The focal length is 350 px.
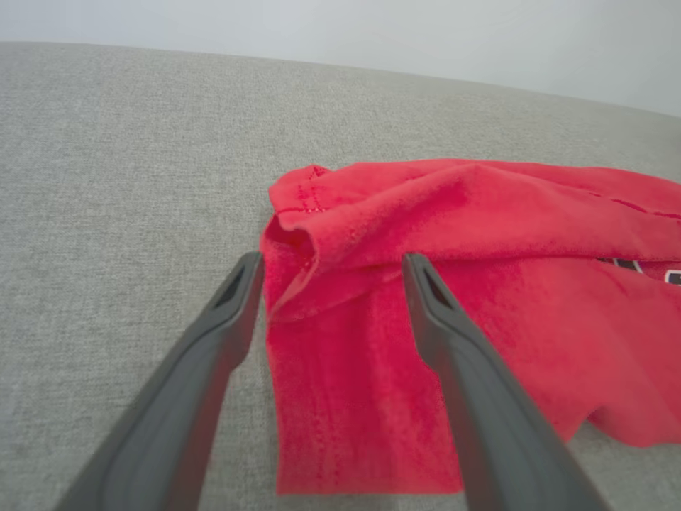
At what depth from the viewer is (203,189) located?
0.525 feet

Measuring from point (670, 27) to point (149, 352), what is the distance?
0.748 metres

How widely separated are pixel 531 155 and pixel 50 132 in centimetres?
29.6

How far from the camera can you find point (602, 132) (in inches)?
12.35

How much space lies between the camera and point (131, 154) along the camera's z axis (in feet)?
0.539

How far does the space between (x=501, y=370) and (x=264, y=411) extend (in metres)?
0.074

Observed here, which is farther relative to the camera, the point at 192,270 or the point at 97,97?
the point at 97,97

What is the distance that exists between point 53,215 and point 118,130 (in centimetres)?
6.4

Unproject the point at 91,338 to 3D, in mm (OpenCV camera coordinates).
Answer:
(-82, 27, 110)

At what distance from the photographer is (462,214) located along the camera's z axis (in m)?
0.149

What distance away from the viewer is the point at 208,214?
151 millimetres

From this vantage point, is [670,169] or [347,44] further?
[347,44]

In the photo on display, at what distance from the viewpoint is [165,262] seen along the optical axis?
0.132 metres

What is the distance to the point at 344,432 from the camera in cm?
11.4

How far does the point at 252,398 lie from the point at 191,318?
0.117 ft

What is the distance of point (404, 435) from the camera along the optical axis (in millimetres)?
118

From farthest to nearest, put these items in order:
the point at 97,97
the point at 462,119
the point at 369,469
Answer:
the point at 462,119, the point at 97,97, the point at 369,469

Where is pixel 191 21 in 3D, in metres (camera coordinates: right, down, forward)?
(-0.167, -0.264, 0.368)

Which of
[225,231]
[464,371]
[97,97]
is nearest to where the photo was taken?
[464,371]

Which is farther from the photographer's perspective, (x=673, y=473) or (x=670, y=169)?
(x=670, y=169)

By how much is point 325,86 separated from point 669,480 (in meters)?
0.284

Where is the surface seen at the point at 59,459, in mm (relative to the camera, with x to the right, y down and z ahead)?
(-78, 57, 90)

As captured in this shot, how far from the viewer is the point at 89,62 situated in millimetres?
218
